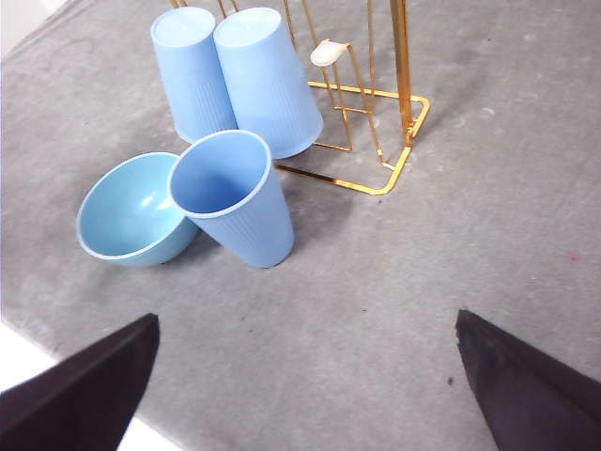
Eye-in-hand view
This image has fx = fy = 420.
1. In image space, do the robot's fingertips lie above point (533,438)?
yes
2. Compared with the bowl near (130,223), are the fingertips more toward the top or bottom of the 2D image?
bottom
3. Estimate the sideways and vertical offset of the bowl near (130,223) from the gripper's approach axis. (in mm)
left: 182, down: 84
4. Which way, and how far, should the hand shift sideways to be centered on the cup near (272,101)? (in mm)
left: 30
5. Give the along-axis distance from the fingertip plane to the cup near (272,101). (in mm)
265
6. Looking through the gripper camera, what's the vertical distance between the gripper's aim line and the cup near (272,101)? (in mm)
up: 40
